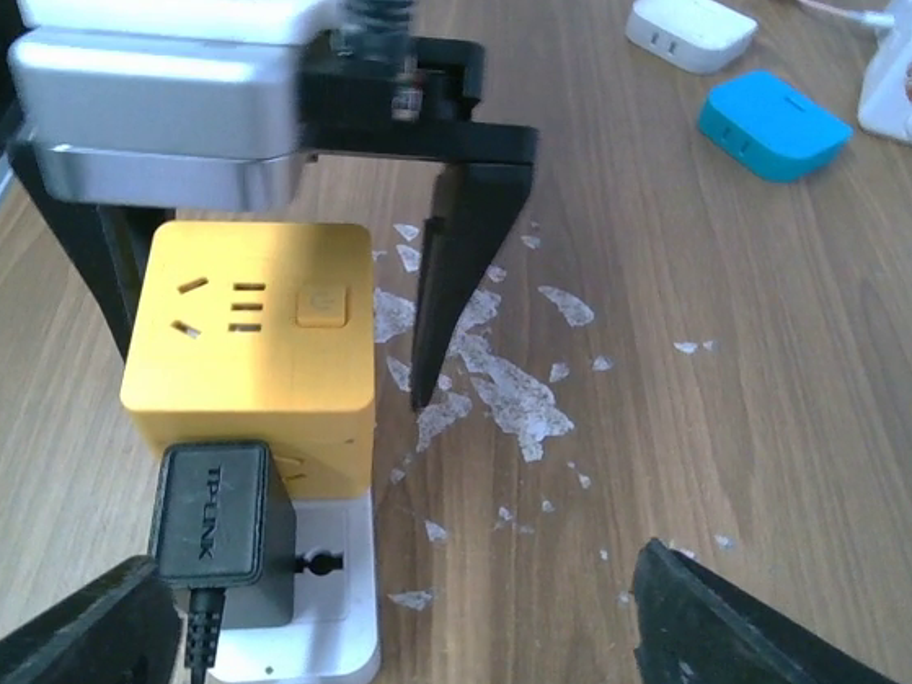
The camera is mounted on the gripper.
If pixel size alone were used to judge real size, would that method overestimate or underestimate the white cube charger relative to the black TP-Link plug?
underestimate

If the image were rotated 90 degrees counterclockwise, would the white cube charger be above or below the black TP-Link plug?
above

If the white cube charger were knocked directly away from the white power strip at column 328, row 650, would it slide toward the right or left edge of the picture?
right

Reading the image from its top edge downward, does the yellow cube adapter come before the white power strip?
yes

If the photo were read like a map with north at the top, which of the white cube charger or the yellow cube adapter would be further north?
the white cube charger

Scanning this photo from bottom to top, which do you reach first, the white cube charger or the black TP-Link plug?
the black TP-Link plug

